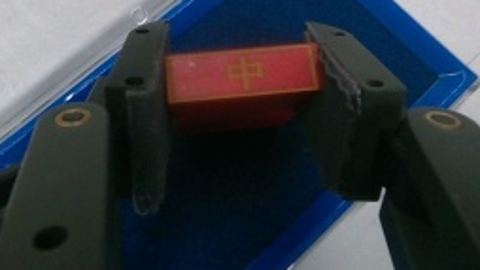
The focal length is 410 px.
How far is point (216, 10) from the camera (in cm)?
13.6
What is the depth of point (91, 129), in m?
0.07
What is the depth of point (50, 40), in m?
0.15
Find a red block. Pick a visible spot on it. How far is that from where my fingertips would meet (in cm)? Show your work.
Where the fingertips would meet: at (226, 76), depth: about 10.8 cm
Red block: at (239, 89), depth: about 9.6 cm
Forward = object depth - fingertip depth = 9.6 - 10.8 = -1.2 cm
Right of the fingertips: about 0.3 cm
Down from the fingertips: about 0.3 cm
Total distance = sqrt(forward^2 + right^2 + down^2) = sqrt((-1.2)^2 + 0.3^2 + 0.3^2) = 1.3 cm
